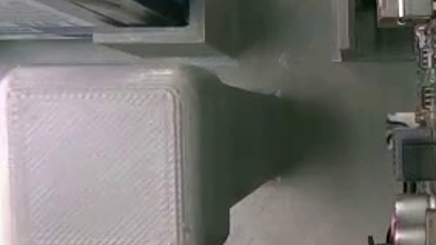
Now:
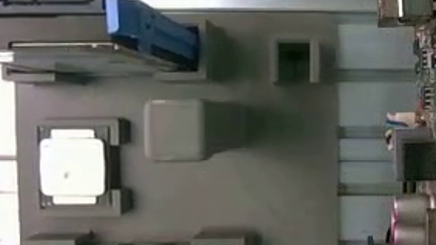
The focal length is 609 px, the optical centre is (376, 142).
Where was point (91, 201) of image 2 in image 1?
out of view
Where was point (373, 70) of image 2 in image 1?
out of view
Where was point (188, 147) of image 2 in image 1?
[143, 230]
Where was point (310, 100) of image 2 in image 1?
[402, 90]
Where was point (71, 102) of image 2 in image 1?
out of view
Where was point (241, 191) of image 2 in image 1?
out of view
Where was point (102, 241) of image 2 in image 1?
out of view
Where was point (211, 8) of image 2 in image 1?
out of view
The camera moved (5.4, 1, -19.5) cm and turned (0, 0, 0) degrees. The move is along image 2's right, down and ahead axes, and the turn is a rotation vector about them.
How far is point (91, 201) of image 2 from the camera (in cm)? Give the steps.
Same point in image 1: out of view, so can't triangulate
Estimated depth ≈ 39.9 cm
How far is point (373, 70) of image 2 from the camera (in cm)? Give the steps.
Same point in image 1: out of view, so can't triangulate
Estimated depth ≈ 42.1 cm
